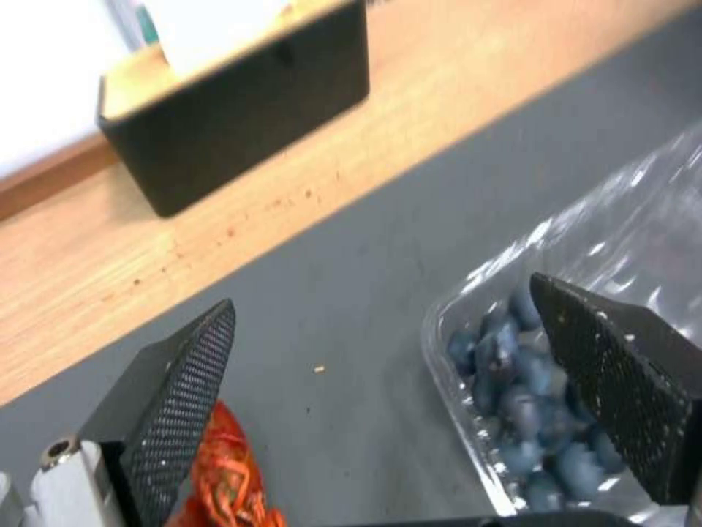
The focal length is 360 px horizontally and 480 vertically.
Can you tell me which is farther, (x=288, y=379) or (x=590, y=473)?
(x=288, y=379)

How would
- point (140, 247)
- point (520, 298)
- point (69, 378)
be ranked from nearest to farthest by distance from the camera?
1. point (520, 298)
2. point (69, 378)
3. point (140, 247)

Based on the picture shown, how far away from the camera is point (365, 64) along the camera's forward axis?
0.347m

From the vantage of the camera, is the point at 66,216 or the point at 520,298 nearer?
the point at 520,298

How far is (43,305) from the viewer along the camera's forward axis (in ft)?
1.000

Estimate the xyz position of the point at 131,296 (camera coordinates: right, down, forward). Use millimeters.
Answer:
(-181, 17, 292)

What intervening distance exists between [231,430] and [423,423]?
0.351 feet

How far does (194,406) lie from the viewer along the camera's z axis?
93 mm

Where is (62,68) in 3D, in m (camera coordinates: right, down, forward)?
(-0.286, -0.150, 0.348)

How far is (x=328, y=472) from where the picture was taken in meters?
0.199

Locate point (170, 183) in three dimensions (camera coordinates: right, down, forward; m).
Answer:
(-0.157, -0.056, 0.307)

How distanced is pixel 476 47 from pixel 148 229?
1.204 feet

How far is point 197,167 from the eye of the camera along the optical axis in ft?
1.016

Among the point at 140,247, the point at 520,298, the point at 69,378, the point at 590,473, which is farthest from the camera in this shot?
the point at 140,247

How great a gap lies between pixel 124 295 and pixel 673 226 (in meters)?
0.412

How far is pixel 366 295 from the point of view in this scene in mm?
253

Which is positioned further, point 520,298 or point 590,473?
point 520,298

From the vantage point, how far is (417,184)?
11.72 inches

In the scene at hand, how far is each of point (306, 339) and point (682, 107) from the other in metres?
0.335

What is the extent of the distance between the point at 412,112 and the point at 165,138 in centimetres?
22.4

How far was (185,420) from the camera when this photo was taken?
88 mm

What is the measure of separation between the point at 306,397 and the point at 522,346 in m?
0.127

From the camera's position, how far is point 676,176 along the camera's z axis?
257 mm
